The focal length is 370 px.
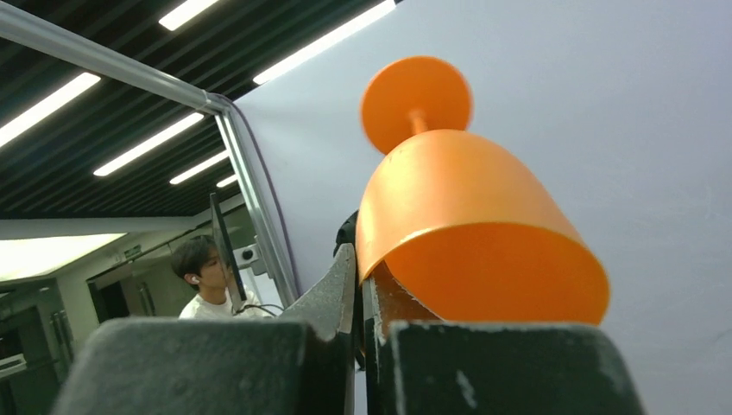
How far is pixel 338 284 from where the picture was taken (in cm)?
9.9

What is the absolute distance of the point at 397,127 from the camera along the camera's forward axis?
23.6 cm

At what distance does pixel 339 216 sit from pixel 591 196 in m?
0.47

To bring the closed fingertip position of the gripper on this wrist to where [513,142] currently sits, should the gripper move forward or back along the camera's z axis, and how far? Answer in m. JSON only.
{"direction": "forward", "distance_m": 0.538}

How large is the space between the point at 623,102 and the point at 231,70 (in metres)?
2.57

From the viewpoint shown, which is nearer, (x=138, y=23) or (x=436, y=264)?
(x=436, y=264)

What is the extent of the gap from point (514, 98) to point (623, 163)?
215mm

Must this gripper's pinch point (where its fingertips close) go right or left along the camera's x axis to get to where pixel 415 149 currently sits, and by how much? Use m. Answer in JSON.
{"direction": "right", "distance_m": 0.021}

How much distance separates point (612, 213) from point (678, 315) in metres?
0.19

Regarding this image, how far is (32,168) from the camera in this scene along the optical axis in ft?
10.25

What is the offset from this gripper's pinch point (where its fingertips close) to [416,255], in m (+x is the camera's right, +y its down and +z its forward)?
(0.024, 0.004, 0.013)

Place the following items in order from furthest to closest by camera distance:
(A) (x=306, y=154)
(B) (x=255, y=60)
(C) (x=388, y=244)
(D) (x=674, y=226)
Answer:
1. (B) (x=255, y=60)
2. (A) (x=306, y=154)
3. (D) (x=674, y=226)
4. (C) (x=388, y=244)

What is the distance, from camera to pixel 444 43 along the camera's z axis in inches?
28.47

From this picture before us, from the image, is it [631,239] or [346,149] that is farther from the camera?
[346,149]

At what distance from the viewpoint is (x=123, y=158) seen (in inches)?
133.77

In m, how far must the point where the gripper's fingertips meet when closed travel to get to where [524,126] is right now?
0.63

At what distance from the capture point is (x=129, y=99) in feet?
8.92

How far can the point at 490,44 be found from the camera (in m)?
0.70

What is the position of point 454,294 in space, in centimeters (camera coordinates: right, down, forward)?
(3.9, 3.7, 16.2)

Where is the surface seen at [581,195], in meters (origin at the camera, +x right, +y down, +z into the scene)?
(0.384, -0.023, 0.656)

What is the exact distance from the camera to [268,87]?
84.1 cm

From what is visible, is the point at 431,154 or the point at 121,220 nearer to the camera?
the point at 431,154

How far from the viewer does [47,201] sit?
3.71 metres

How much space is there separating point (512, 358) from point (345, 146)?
76.9cm

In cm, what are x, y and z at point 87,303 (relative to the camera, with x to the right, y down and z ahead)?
(-341.5, 117.2, 456.3)

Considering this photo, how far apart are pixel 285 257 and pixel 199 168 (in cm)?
366.1

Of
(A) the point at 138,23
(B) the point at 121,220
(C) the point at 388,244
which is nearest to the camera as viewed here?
(C) the point at 388,244
